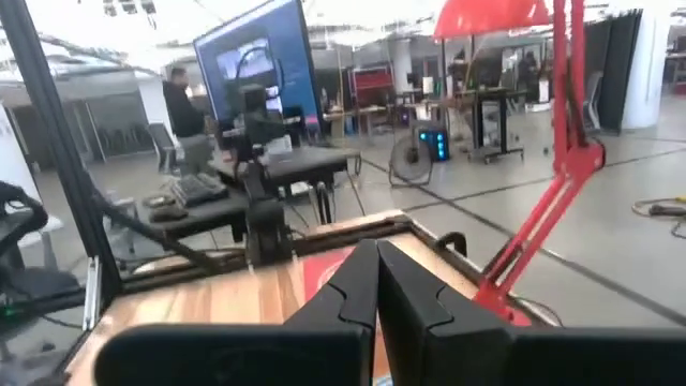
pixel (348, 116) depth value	539.9 cm
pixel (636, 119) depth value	485.9 cm
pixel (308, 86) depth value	107.0 cm
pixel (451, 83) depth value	536.2 cm
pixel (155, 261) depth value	93.9 cm
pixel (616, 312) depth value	182.8 cm
